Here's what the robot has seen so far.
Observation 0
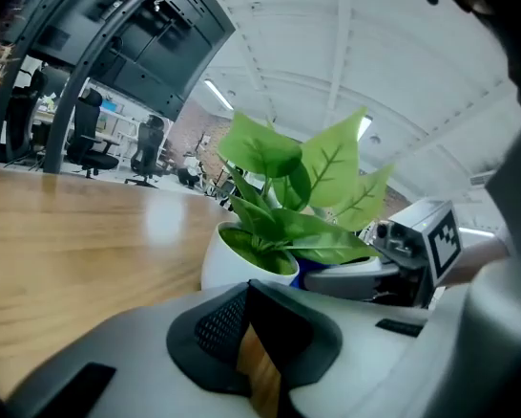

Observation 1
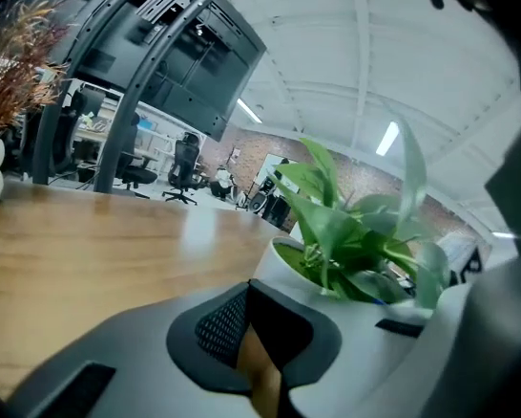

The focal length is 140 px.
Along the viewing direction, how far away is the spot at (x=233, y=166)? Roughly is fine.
4.4 m
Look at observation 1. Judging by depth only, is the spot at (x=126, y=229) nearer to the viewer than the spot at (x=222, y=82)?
yes
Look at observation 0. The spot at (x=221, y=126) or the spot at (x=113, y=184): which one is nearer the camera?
the spot at (x=113, y=184)
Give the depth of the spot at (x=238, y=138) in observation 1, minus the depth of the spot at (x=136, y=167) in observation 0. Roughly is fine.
2.9 m
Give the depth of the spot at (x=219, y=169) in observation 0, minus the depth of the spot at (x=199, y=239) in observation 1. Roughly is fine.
3.5 m
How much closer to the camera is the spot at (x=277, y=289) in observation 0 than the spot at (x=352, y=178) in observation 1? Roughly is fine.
3.1 m
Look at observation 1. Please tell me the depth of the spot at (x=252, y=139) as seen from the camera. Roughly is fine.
4.3 m
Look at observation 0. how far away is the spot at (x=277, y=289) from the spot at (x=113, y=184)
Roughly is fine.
0.4 m
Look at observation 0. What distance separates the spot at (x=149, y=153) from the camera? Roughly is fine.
1.6 m
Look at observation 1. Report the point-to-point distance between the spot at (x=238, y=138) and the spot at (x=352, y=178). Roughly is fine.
3.6 m
